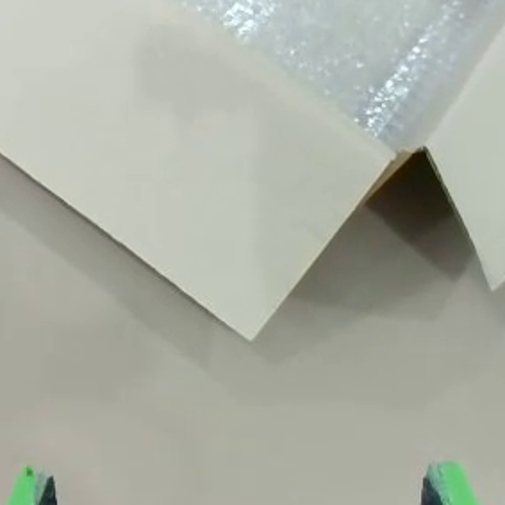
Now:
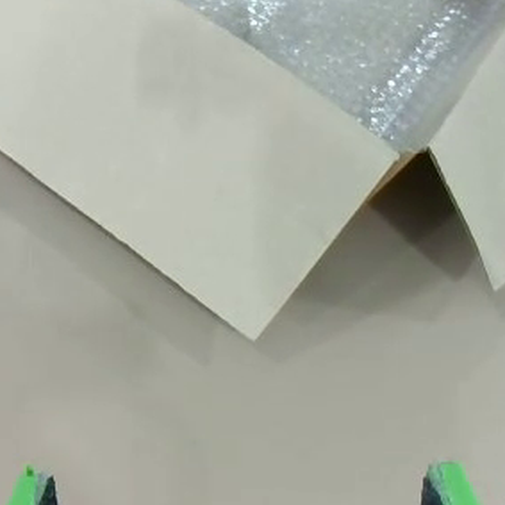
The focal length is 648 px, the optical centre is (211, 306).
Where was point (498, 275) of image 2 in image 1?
[495, 275]
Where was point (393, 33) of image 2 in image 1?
[390, 33]
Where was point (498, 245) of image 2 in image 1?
[496, 244]
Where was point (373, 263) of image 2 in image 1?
[370, 263]
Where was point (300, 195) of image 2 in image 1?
[297, 195]
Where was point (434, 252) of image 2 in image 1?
[431, 252]
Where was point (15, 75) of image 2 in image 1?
[12, 76]
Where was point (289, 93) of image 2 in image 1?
[286, 93]
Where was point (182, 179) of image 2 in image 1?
[179, 179]
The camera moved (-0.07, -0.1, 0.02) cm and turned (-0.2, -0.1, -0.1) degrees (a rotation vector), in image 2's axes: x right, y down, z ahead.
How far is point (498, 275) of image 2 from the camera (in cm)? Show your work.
In image 1: (495, 275)
Lens distortion: too large to triangulate
Depth ≈ 36.6 cm
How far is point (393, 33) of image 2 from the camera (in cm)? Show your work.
In image 1: (390, 33)
Lens distortion: too large to triangulate
Depth ≈ 42.6 cm
